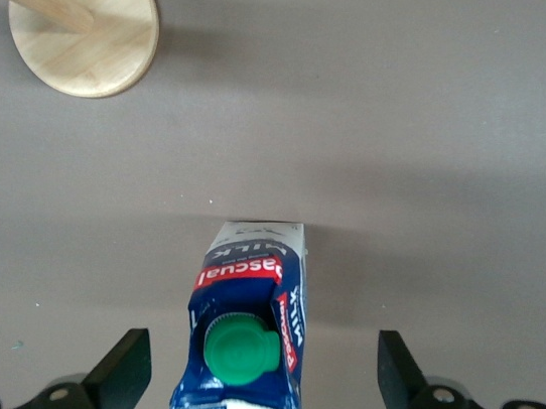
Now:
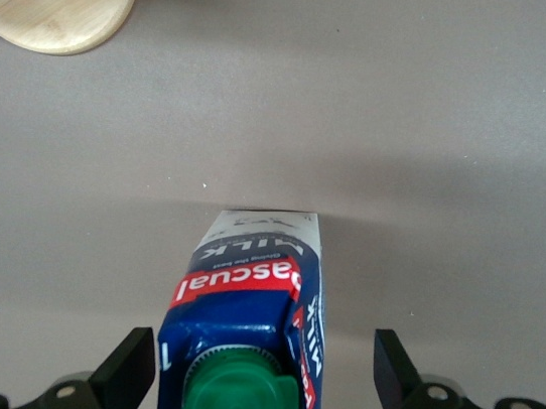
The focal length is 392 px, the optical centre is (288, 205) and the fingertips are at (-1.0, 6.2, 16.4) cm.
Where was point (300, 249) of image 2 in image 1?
[284, 251]
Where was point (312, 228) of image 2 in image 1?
[297, 235]
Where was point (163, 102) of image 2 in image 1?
[177, 134]
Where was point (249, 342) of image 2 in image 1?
[247, 311]
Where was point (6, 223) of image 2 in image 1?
[47, 233]
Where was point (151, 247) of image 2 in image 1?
[167, 252]
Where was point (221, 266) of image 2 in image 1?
[227, 262]
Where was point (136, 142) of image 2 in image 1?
[155, 167]
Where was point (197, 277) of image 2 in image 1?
[212, 270]
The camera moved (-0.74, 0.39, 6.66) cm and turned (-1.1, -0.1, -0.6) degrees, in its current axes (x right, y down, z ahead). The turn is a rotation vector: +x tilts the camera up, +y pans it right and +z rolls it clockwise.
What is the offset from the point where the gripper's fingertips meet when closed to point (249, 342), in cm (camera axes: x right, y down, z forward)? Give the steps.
Match in image 1: (247, 311)
Lens distortion: small
Without the rotation = (247, 311) rotated by (1.1, 0.1, 0.6) degrees = (247, 303)
Shift in y = 303 - 342 = -39 px
Pixels from centre = 303 - 205 = 98 px
Depth = (focal length × move down - pixels from centre × move ahead) / shift = (392 × 0.39 - 98 × 6.66) / (-39) = (152.88 - 652.68) / (-39) = -499.8 / (-39) = 12.8 cm
Right of the camera = (x - centre x) × depth / focal length = (249 - 288) × 12.8 / 392 = -1.3 cm
Down from the camera = (y - centre y) × depth / focal length = (342 - 205) × 12.8 / 392 = 4.5 cm
Offset = (right, down, depth) - fingertips = (-1.3, 4.5, 12.8) - (-1.0, 6.2, 16.4) = (-0.3, -1.7, -3.6) cm
If I closed now, would that point be between the fingertips? no
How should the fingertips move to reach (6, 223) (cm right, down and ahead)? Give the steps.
Match in image 1: (47, 233)
Lens distortion: small
Without the rotation = (47, 233) rotated by (1.1, 0.1, 0.6) degrees = (48, 223)
Shift in x = 48 - 6 = 42 px
Pixels from centre = 48 - 288 = -240 px
Depth = (focal length × move right - pixels from centre × move ahead) / shift = (392 × (-0.74) - (-240) × 6.66) / 42 = (-290.08 - (-1598.4)) / 42 = 1308.32 / 42 = 31.2 cm
Right of the camera ≈ -22.7 cm
Down from the camera ≈ 1.4 cm
Offset = (right, down, depth) - fingertips = (-22.7, 1.4, 31.2) - (-1.0, 6.2, 16.4) = (-21.7, -4.8, 14.8) cm
If I closed now, would that point be between the fingertips? no
